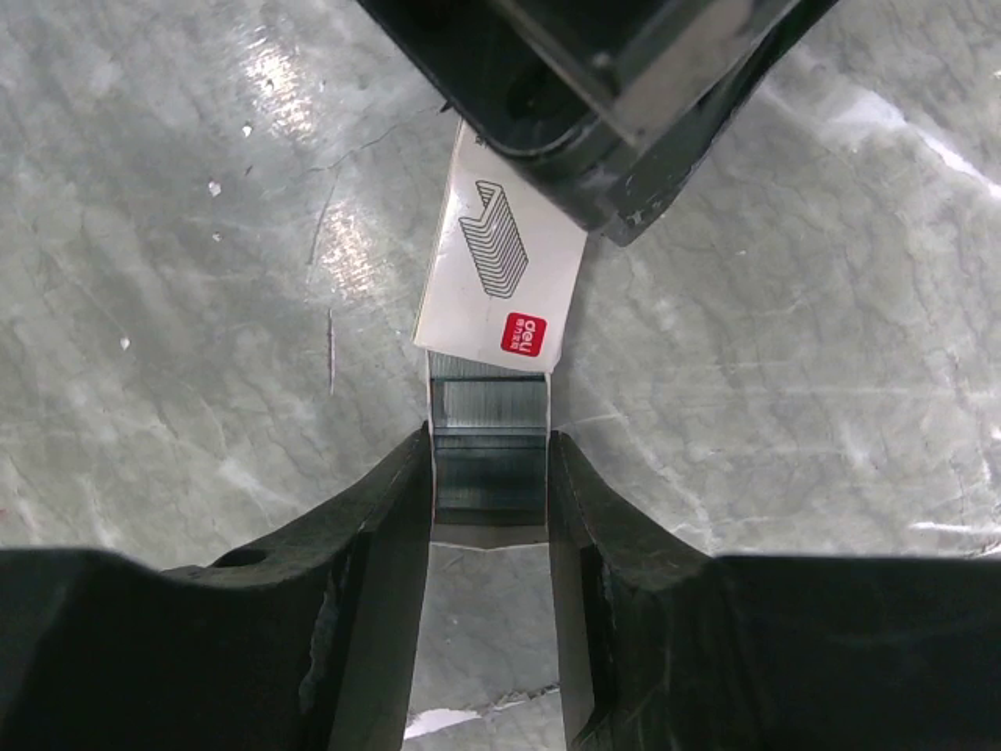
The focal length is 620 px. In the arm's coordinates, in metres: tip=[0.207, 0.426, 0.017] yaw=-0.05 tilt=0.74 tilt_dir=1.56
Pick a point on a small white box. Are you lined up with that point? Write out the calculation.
Small white box: at (495, 305)
Where the gripper would land if lowered vertically: (490, 448)
Offset right in the picture ≈ 0.002 m
Offset up in the picture ≈ 0.034 m
Picture right, in the arm's axes = (cos(yaw), sin(yaw)) = (cos(-0.05), sin(-0.05)) = (0.999, -0.050)
Picture up, in the arm's axes = (-sin(yaw), cos(yaw)) = (0.050, 0.999)
Move = offset right × picture right + offset up × picture up = 0.002 × (0.999, -0.050) + 0.034 × (0.050, 0.999) = (0.004, 0.034) m
Target = tip + move = (0.207, 0.426) + (0.004, 0.034) = (0.211, 0.460) m
Length of the move = √(0.004² + 0.034²) = 0.034 m
Lined up (within 0.02 m)? 0.034 ≥ 0.02, so no
